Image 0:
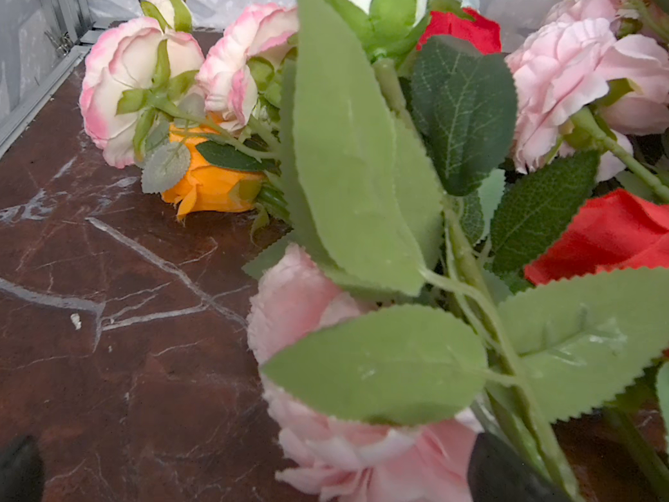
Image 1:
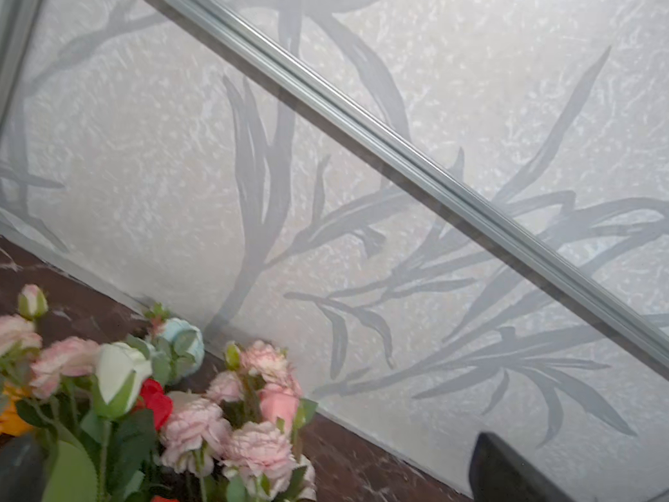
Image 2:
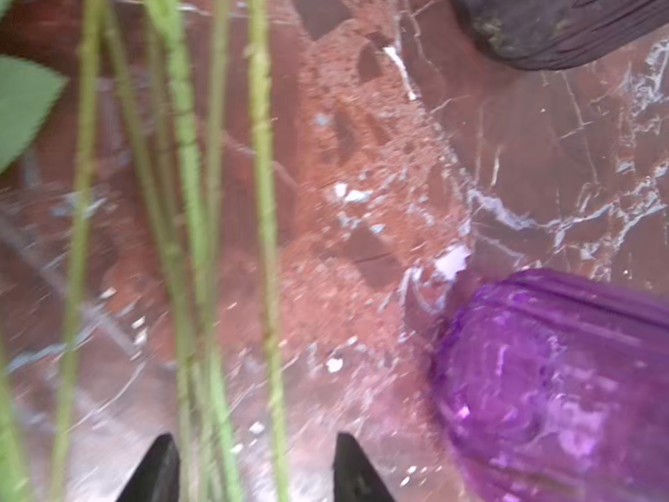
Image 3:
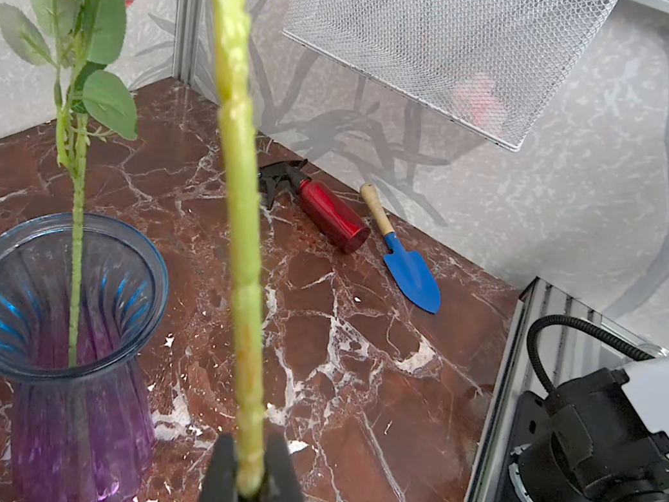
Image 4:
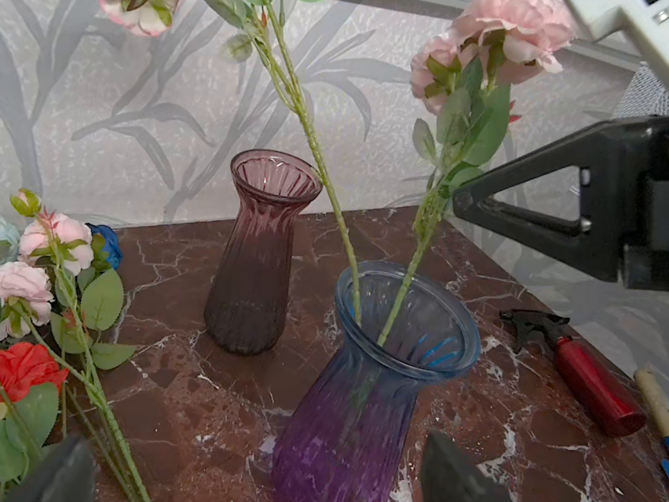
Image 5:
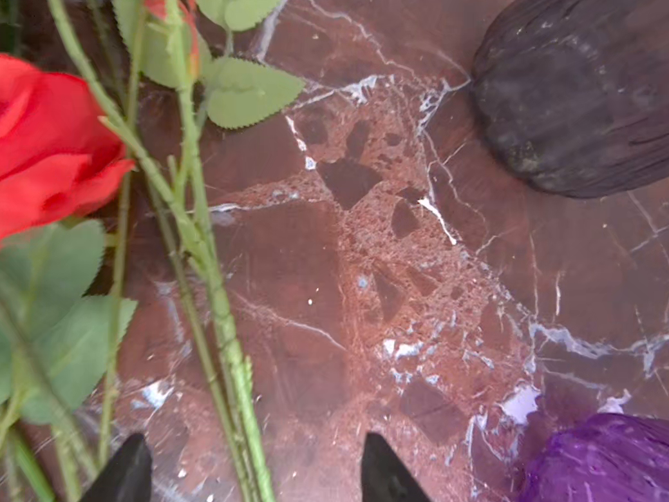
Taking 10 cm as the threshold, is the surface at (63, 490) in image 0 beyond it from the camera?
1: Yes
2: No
1
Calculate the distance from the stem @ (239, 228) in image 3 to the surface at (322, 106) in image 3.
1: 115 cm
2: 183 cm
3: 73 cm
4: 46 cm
3
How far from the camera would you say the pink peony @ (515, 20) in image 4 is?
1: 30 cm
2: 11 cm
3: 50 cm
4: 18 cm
1
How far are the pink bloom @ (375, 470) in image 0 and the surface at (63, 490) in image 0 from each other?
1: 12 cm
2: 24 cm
1
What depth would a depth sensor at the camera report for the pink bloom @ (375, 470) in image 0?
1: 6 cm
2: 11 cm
2
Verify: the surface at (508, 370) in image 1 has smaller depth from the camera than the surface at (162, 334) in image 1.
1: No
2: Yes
1
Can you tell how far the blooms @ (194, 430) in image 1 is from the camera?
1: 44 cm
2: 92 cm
1
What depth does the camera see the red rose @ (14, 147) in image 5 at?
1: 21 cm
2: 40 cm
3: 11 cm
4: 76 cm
3
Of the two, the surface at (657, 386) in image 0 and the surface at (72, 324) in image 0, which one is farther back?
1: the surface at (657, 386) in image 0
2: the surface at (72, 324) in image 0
2
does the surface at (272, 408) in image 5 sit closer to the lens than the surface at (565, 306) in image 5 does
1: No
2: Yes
2
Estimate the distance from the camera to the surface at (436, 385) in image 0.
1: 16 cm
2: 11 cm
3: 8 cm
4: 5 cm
2
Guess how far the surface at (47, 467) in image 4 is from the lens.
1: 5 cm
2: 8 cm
2
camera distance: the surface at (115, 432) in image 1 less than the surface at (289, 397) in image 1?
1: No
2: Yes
2
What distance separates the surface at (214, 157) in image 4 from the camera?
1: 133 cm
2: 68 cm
2
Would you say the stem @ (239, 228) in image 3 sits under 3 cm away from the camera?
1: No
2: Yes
1
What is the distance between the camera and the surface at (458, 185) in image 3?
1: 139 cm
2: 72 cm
2
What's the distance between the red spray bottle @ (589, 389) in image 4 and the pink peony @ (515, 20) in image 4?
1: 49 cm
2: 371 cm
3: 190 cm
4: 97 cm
1
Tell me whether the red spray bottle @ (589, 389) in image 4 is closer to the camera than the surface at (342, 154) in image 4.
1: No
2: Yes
2
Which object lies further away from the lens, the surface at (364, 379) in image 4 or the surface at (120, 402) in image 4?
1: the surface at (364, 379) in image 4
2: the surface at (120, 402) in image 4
2
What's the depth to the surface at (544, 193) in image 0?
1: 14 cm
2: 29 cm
1
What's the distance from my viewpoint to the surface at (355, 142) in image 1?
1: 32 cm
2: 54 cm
2
